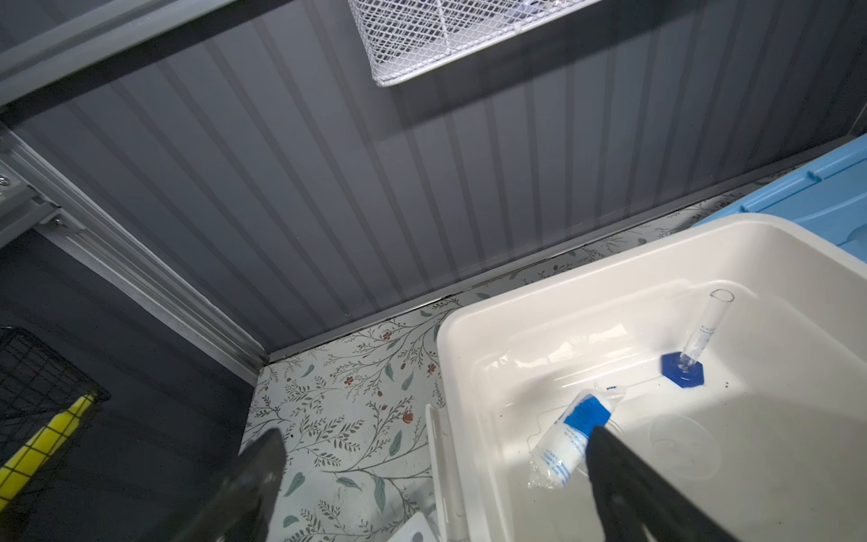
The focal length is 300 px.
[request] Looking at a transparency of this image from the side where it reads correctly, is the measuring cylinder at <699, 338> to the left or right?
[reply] right
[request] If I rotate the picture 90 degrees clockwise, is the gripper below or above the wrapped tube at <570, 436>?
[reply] above
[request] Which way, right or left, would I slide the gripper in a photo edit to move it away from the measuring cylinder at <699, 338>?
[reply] left
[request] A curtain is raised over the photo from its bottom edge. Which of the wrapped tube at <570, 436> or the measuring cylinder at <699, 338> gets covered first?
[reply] the wrapped tube
